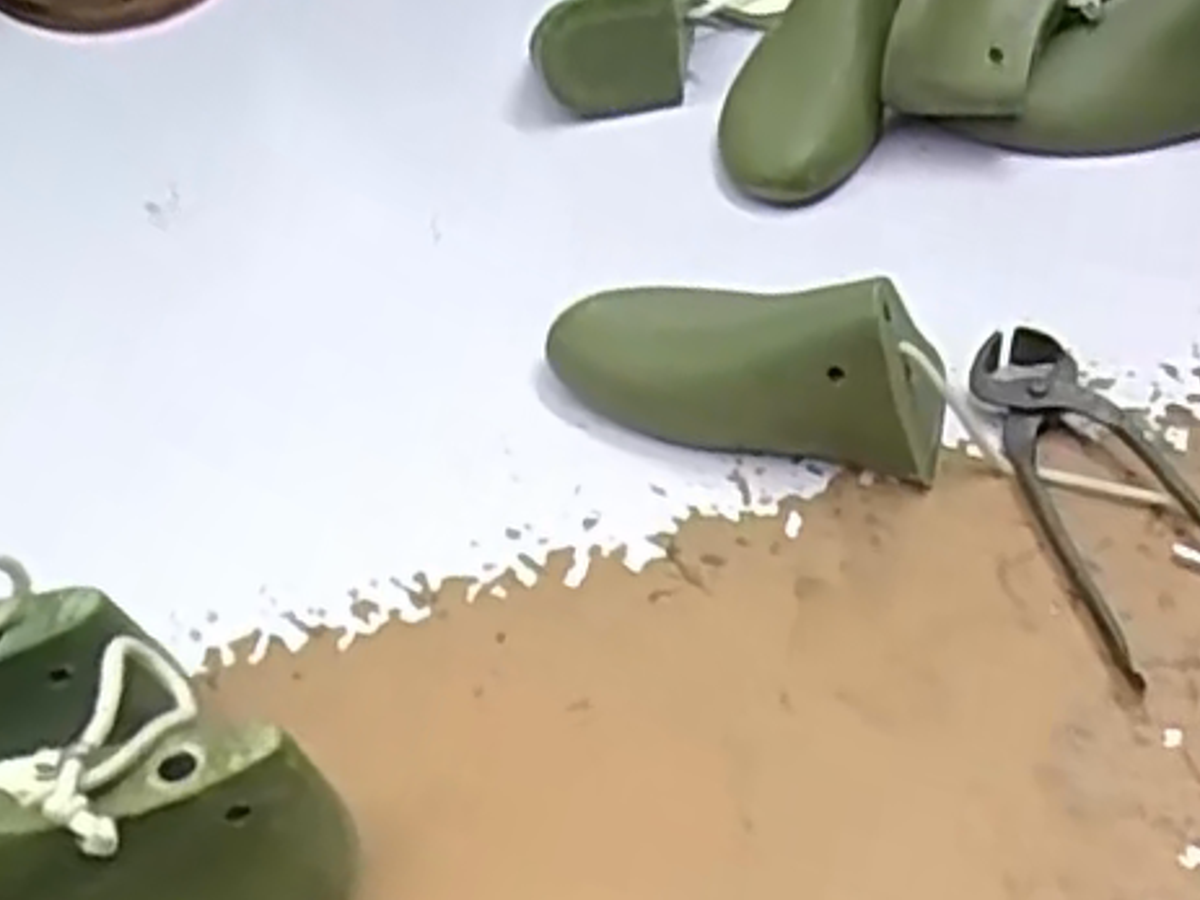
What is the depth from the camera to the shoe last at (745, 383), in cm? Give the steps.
Opposite edges: (549, 328), (943, 396)
True size across the line of sight ≈ 16.2 cm
Size in pixels = √((943 - 549)² + (396 - 328)²) = 400 px
Focal length ≈ 1450 px
Depth = focal length · true size / size in pixels = 1450 · 16.2 / 400 = 58.7 cm
